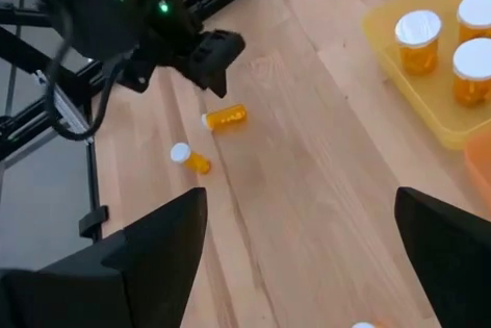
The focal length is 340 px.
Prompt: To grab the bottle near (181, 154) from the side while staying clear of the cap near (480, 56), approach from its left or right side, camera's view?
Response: left

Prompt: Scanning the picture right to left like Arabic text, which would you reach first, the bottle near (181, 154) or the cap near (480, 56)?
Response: the cap

